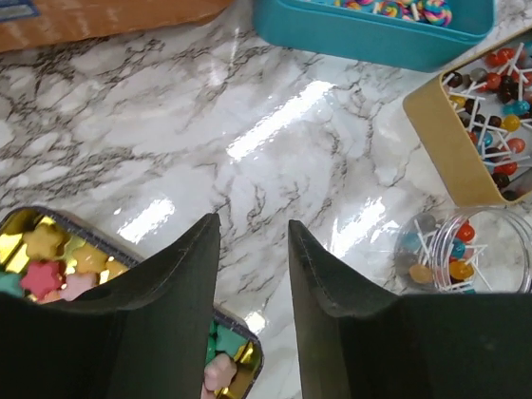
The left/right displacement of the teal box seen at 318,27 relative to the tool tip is 5 cm to the right.
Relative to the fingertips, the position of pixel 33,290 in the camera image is lower.
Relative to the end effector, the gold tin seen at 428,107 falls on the right.
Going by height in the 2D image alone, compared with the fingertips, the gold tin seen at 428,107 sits higher.
